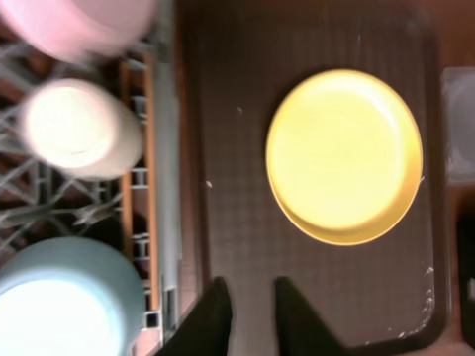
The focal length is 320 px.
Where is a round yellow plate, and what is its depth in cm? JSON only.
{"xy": [345, 157], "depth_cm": 36.0}
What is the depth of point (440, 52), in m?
0.386
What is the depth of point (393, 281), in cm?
37.6
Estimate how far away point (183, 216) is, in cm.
32.0
